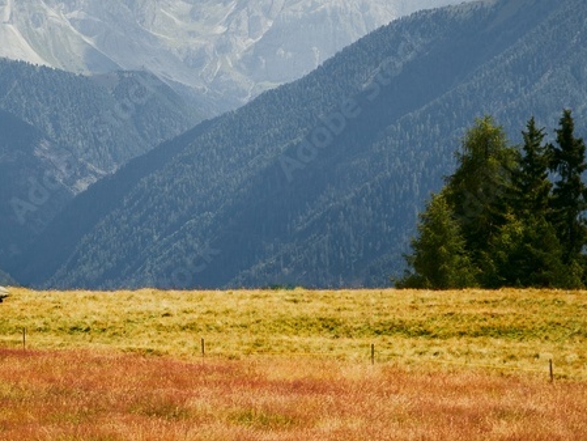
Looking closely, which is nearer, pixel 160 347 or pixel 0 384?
pixel 0 384

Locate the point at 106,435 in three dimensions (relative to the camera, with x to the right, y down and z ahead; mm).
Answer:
(-4365, 4987, 25167)

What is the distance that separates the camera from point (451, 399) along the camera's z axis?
31775 mm

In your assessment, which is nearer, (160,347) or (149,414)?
(149,414)

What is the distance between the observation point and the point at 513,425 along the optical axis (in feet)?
91.1

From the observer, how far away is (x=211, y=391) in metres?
31.9

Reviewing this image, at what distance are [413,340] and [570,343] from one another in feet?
21.2

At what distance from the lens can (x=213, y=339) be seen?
1876 inches

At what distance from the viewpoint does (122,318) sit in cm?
5266

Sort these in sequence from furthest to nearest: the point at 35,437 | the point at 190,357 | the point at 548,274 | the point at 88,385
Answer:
the point at 548,274, the point at 190,357, the point at 88,385, the point at 35,437

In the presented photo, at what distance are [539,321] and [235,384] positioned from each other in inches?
839

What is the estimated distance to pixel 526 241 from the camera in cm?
7052

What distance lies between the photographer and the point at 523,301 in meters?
56.1

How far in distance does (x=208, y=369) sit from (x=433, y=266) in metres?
39.4

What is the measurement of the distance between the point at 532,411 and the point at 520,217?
4497cm

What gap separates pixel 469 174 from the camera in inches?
3038

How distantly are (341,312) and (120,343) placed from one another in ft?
44.1

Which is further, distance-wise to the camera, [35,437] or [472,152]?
[472,152]

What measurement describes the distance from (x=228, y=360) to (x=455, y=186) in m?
40.8

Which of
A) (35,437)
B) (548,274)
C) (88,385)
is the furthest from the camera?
(548,274)

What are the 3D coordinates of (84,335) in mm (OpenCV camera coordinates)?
(-9437, 5191, 48328)

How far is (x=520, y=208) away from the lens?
7404cm

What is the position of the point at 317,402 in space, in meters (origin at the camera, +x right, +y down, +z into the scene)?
(0.63, 5.06, 30.66)
